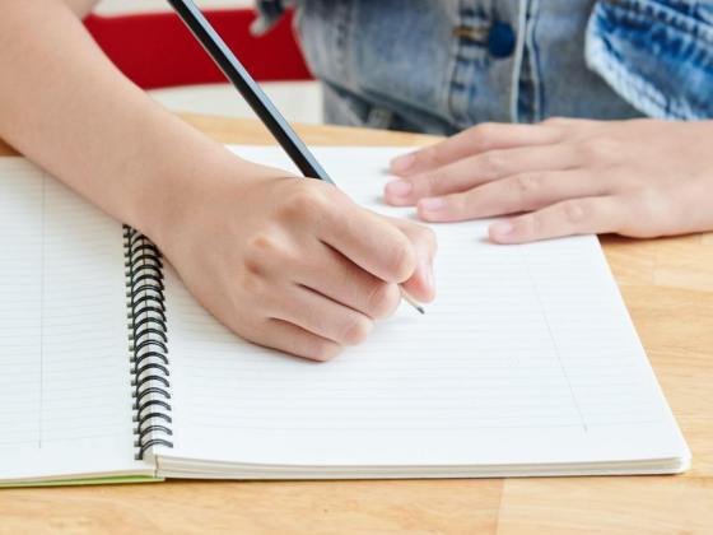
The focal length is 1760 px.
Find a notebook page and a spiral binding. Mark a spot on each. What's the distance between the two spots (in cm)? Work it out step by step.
Notebook page: pixel (433, 366), depth ≈ 64.3 cm
Spiral binding: pixel (147, 342), depth ≈ 64.1 cm
Gap across the image ≈ 10.5 cm
Depth gap = 64.3 - 64.1 = 0.2 cm
Total distance = √(gap across the image² + depth gap²) = √(10.5² + 0.2²) = 10.5 cm
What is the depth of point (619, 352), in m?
0.66
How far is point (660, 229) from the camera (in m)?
0.73
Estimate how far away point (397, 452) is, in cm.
60.4
